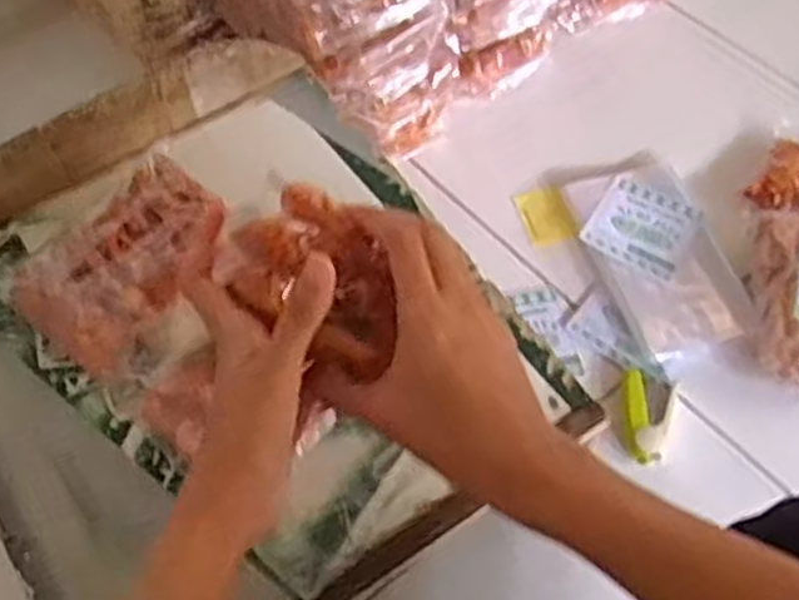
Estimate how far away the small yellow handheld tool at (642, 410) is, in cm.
80.0
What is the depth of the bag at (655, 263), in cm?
89.8
